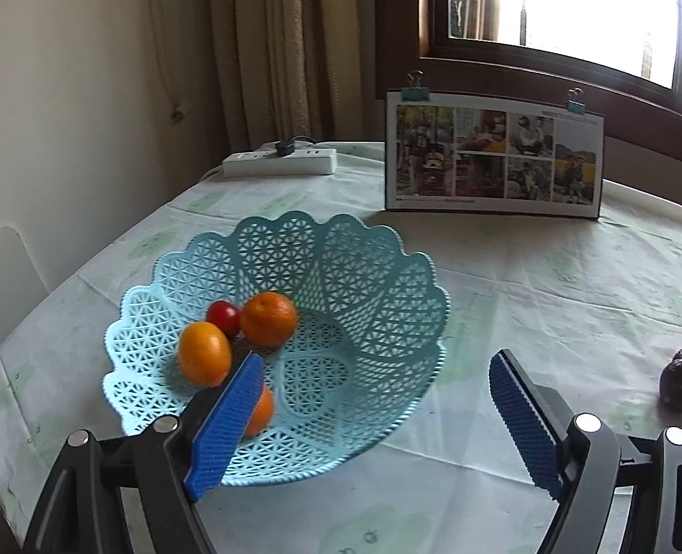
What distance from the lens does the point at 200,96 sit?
0.73m

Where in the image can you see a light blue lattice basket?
(377, 302)

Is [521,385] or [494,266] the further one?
[494,266]

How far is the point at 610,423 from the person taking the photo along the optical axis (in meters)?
0.15

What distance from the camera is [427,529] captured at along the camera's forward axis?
132mm

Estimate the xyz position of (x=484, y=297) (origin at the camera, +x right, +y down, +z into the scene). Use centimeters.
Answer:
(11.8, 1.7, 26.3)

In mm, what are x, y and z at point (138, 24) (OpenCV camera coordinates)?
(-475, -552, 497)

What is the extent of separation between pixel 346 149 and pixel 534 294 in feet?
1.36

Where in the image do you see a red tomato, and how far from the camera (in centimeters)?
(223, 317), 23.2 centimeters

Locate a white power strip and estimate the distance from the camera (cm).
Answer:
(281, 161), 49.6 cm

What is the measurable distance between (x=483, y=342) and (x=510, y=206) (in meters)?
0.22

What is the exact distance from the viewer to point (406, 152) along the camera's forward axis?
0.36m

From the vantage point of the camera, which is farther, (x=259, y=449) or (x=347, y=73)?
(x=347, y=73)

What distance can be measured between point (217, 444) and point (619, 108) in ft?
2.92

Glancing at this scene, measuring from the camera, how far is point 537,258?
298 mm

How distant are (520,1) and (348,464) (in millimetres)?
1124

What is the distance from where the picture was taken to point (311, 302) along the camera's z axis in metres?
0.27

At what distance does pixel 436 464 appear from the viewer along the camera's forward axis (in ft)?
0.53

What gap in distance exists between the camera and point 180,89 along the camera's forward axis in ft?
2.21

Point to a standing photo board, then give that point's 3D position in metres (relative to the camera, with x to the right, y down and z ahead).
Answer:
(494, 155), at (0.177, -0.142, 0.350)

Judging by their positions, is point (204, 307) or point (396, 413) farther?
point (204, 307)
